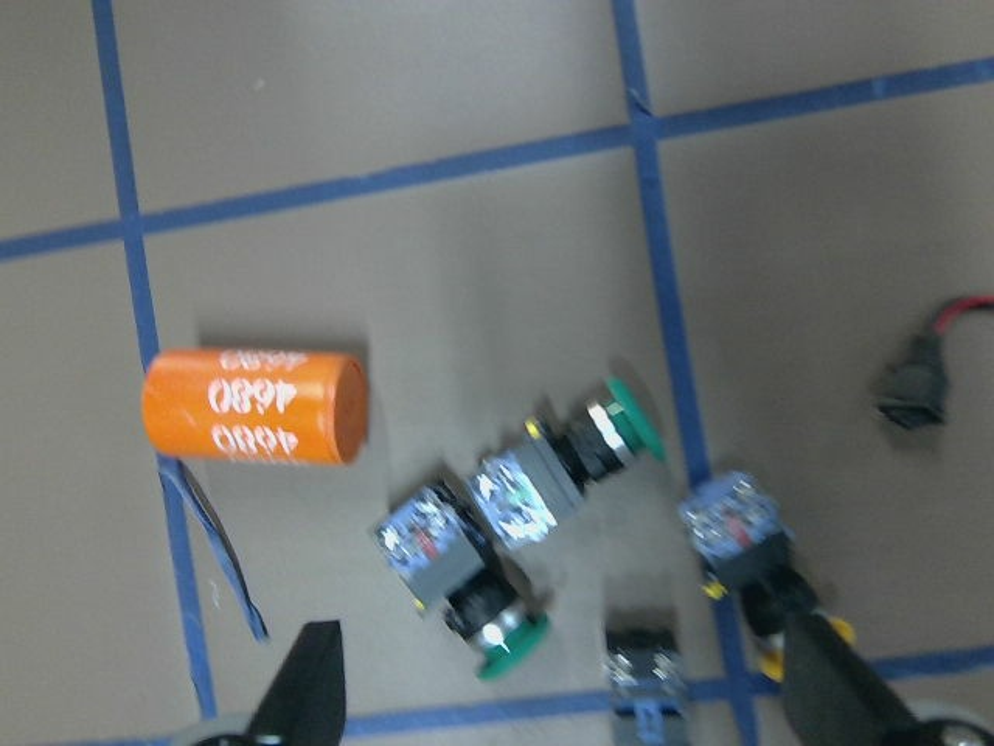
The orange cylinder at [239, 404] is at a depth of 28.7 cm.
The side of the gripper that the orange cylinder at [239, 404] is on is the left.
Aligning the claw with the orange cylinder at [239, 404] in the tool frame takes 11.7 cm left and 3.1 cm up.
